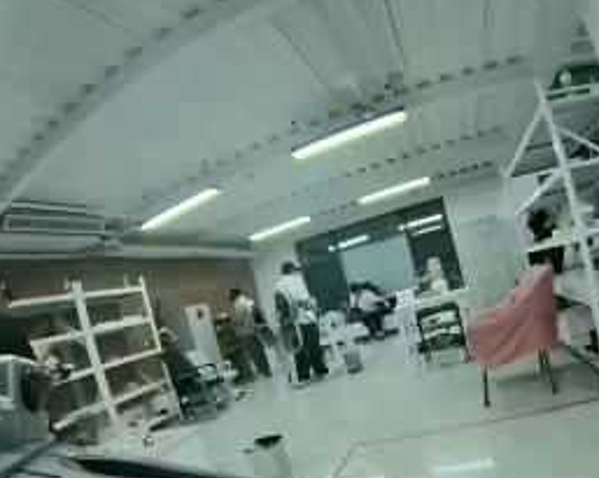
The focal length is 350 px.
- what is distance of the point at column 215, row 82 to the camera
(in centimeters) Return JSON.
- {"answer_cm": 284}
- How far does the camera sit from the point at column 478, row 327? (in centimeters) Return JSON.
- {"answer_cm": 204}
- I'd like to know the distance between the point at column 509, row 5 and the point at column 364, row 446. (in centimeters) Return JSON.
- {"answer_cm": 339}
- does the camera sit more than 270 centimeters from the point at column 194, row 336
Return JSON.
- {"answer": true}
